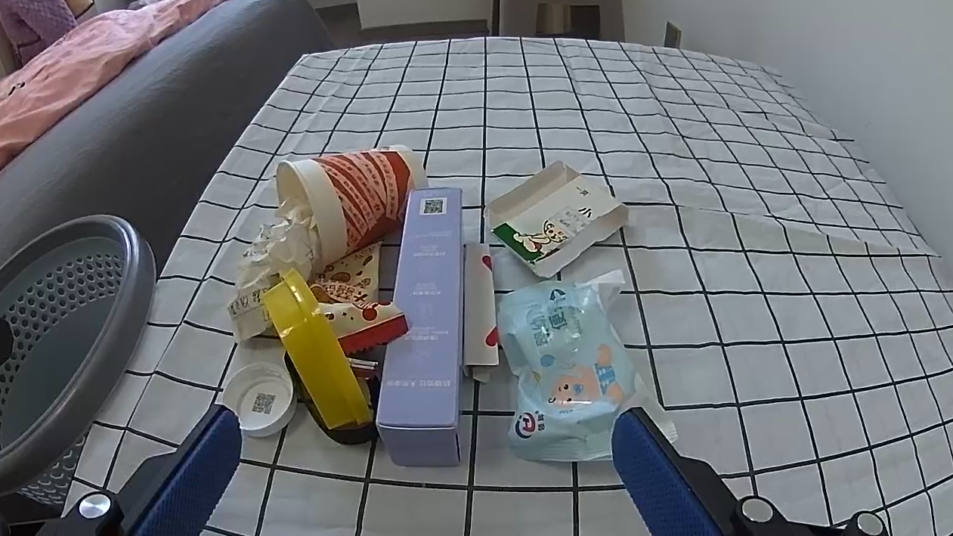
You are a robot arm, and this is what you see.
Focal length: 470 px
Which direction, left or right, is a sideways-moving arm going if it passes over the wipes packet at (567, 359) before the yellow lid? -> left
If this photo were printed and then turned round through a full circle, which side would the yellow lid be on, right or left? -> left
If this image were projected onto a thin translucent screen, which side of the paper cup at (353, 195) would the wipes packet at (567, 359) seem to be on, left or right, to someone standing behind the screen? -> left
